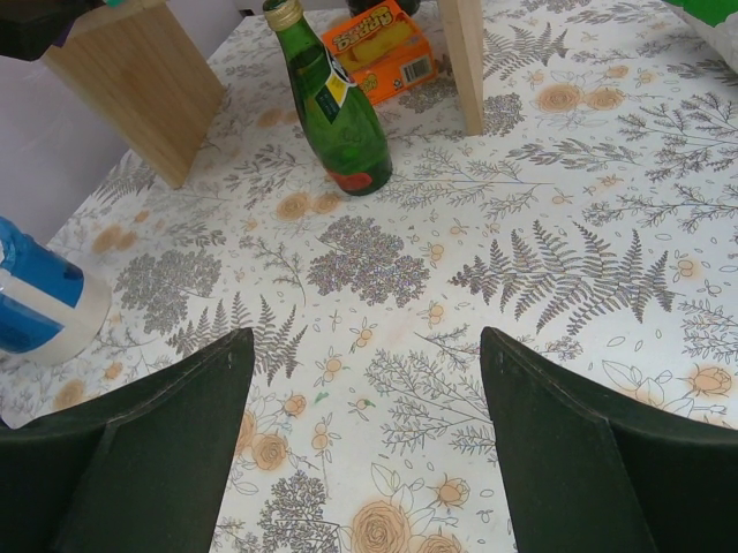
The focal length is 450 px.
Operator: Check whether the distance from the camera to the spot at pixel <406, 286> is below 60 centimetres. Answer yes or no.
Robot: Yes.
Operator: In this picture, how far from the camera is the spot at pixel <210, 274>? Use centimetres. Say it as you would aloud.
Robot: Forty-eight centimetres.
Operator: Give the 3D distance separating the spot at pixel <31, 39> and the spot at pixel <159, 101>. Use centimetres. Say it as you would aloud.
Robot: Twenty-four centimetres.
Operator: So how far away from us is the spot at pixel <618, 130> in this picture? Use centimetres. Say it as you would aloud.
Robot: Thirty-nine centimetres.
